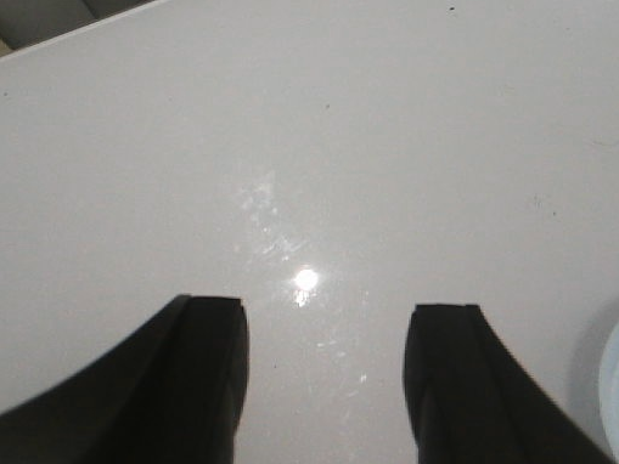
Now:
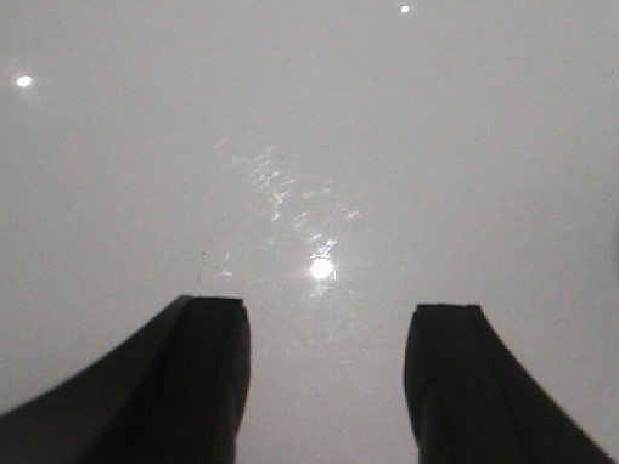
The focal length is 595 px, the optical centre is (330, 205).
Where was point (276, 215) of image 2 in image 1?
hidden
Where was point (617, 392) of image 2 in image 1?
out of view
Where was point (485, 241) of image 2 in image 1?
hidden
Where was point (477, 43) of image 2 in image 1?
[398, 179]
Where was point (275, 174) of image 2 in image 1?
hidden
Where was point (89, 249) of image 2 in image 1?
out of view
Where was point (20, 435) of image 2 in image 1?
on the gripper
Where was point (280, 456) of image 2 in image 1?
out of view
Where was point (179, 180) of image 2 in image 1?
hidden
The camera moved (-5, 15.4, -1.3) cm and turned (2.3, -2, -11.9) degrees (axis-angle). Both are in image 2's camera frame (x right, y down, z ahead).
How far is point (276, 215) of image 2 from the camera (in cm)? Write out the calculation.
Same point in image 1: hidden, so can't triangulate
Estimated depth ≈ 43.6 cm
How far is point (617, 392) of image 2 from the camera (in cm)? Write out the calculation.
Same point in image 1: out of view, so can't triangulate
Estimated depth ≈ 33.6 cm
